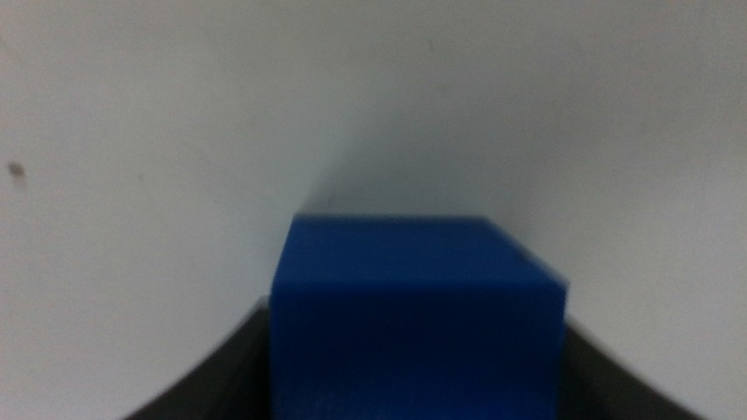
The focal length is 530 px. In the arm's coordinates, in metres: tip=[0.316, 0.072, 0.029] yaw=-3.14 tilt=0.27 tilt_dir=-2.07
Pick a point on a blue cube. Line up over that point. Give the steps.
Blue cube: pixel (418, 307)
Spot straight below the gripper: (398, 354)
Offset right in the image ≈ 0.000 m
Offset up in the image ≈ 0.018 m
Image right, in the arm's axes = (cos(yaw), sin(yaw)) = (cos(-3.14), sin(-3.14)) = (-1.000, -0.002)
Image up, in the arm's axes = (-sin(yaw), cos(yaw)) = (0.002, -1.000)
Move = offset right × image right + offset up × image up = 0.000 × (-1.000, -0.002) + 0.018 × (0.002, -1.000) = (0.000, -0.018) m
New position = tip + move = (0.316, 0.072) + (0.000, -0.018) = (0.316, 0.054) m
Distance to move = √(0.000² + (-0.018)²) = 0.018 m
Lined up before moving (within 0.02 m)? 0.018 < 0.02, so yes
